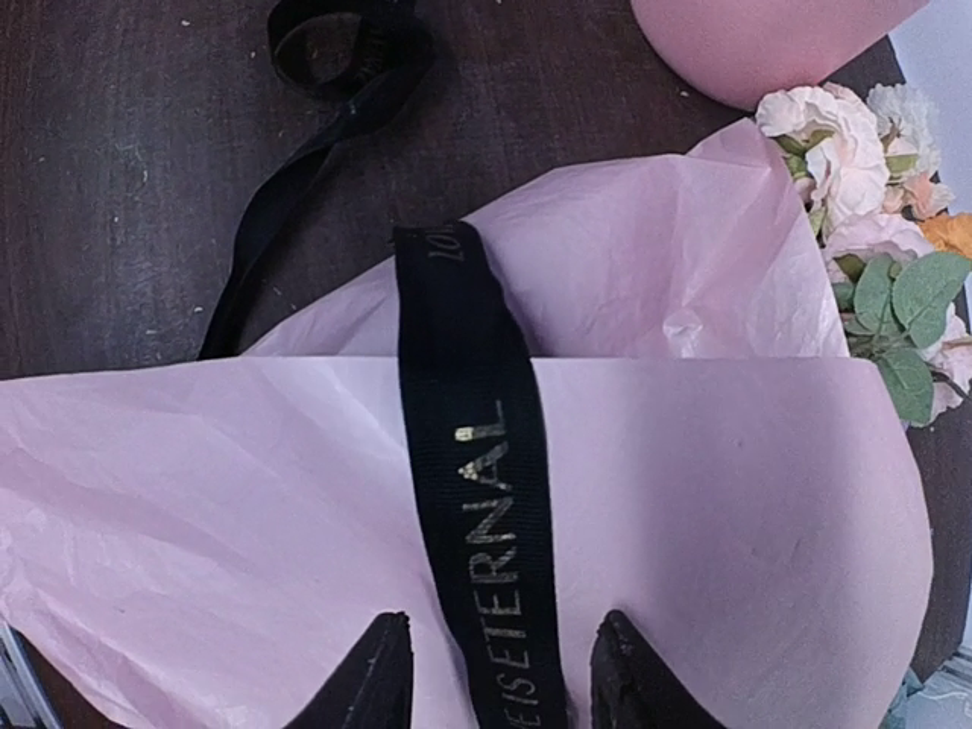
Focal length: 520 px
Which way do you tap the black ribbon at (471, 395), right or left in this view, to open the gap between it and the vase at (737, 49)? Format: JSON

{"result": "left"}

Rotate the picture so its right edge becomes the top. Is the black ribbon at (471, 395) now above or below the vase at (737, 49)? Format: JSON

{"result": "below"}

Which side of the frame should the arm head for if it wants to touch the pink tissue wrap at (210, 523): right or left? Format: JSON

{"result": "left"}

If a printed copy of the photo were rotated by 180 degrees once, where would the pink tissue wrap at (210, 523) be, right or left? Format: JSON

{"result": "right"}

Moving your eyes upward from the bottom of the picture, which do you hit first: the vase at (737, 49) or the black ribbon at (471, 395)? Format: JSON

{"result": "the black ribbon"}

